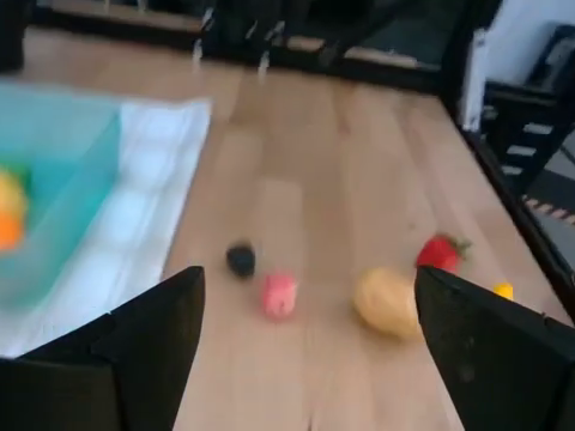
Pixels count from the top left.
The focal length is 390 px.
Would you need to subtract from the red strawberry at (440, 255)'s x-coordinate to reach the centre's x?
Yes
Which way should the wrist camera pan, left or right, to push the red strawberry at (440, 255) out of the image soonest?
Left
